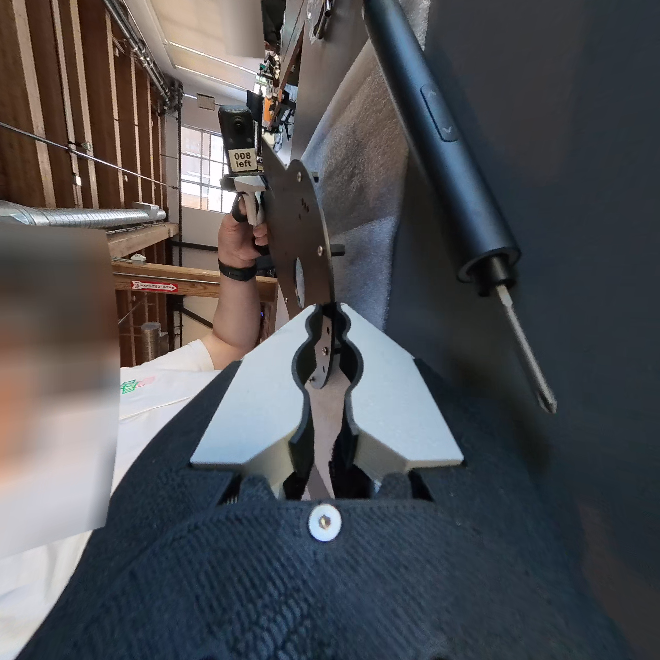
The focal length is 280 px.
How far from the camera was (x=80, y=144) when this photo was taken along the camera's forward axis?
12.331 ft

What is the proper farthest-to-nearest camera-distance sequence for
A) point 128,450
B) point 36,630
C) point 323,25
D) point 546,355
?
point 128,450, point 323,25, point 546,355, point 36,630

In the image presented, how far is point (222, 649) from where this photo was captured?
0.123ft

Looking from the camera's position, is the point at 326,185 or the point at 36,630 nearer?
the point at 36,630

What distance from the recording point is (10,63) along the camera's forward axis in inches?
107.07

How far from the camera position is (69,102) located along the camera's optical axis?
12.280ft

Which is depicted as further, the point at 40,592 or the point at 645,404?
the point at 40,592

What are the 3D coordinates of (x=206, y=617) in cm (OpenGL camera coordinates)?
(-1.8, -4.2, -4.0)

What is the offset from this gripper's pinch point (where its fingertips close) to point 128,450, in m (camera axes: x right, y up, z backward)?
(-0.227, -0.149, -0.161)

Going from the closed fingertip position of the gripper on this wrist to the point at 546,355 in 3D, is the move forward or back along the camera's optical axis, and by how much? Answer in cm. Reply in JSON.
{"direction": "back", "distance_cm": 8.5}

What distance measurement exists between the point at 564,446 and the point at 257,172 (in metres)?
0.499

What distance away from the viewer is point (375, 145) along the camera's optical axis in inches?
5.95

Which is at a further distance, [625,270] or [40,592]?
[40,592]

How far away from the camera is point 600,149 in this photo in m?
0.060

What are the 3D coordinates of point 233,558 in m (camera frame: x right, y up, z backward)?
(-0.016, -0.038, -0.046)

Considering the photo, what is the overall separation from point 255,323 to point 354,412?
0.516 meters

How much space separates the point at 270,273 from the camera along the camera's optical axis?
314.9 centimetres

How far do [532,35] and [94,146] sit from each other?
690.9 cm

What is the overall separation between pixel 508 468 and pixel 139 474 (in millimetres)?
83

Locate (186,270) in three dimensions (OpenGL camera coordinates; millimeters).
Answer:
(-1668, 689, -3218)

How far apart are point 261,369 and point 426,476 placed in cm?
5.7

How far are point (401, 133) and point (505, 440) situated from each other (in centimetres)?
13.4

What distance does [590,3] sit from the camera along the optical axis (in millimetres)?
63

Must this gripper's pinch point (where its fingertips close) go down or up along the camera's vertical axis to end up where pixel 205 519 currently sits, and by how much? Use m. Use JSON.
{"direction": "down", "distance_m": 0.048}

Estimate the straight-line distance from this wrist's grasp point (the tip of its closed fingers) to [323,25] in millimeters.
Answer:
299

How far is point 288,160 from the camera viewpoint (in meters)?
2.049

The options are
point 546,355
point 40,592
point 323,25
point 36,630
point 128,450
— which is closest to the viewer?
point 36,630
